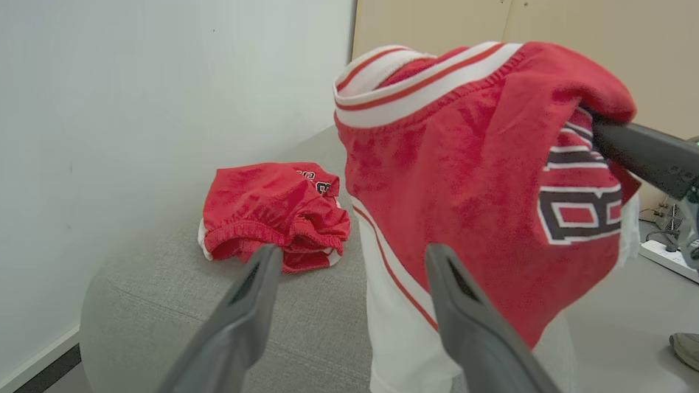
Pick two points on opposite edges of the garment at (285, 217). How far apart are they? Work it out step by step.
Real size ≈ 15.8 cm
Endpoints: (203, 217), (348, 217)
Size in pixels = 348 - 203 = 145 px
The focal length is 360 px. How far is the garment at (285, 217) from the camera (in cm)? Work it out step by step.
Distance = focal length × real size / size in pixels = 360 × 15.8 / 145 = 39.2 cm
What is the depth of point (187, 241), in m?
0.421
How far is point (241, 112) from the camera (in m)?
0.913
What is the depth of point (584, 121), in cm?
16.4
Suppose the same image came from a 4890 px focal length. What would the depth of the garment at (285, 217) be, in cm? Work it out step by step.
Distance = focal length × real size / size in pixels = 4890 × 15.8 / 145 = 532.8 cm
